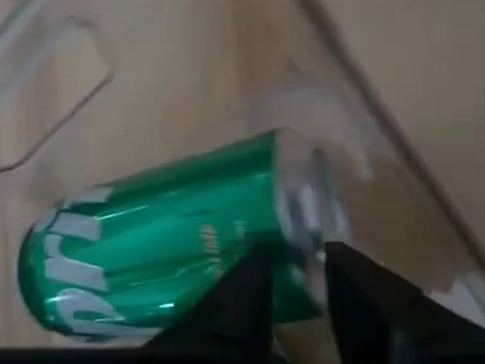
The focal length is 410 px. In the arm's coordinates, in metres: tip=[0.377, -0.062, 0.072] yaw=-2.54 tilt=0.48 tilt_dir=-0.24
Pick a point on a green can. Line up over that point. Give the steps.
Green can: at (135, 244)
Spot straight below the gripper: (294, 262)
Error right in the picture ≈ -0.049 m
Error up in the picture ≈ 0.003 m
Picture right, in the arm's axes = (cos(yaw), sin(yaw)) = (cos(-2.54), sin(-2.54)) = (-0.824, -0.566)
Picture up, in the arm's axes = (-sin(yaw), cos(yaw)) = (0.566, -0.824)
Move = error right · picture right + error up · picture up = -0.049 · (-0.824, -0.566) + 0.003 · (0.566, -0.824) = (0.042, 0.025) m
New position = tip + move = (0.377, -0.062) + (0.042, 0.025) = (0.419, -0.037) m
Length of the move = √(0.042² + 0.025²) = 0.049 m
Lined up before moving (within 0.02 m)? 0.049 ≥ 0.02, so no
